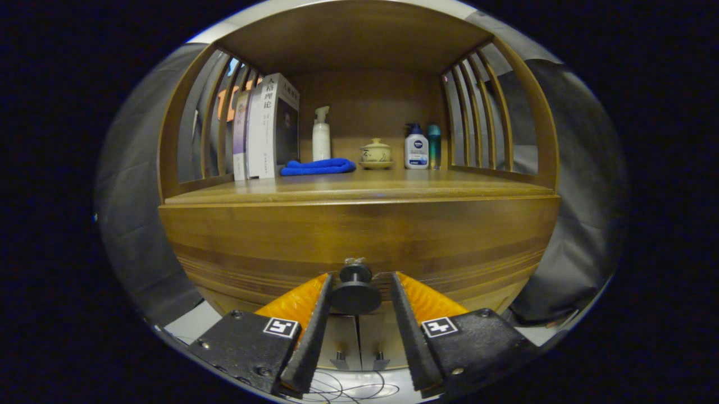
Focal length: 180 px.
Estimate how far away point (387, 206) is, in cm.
12.9
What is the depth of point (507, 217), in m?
0.135
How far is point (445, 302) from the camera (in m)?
0.088
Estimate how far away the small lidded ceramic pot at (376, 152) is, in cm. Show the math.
True span ≈ 6.9 cm
Edges: (361, 154), (391, 153)
Span in pixels = sqrt((391 - 361)^2 + (154 - 153)^2) = 30 px
Depth = focal length * true span / span in pixels = 180 * 6.9 / 30 = 41.4 cm
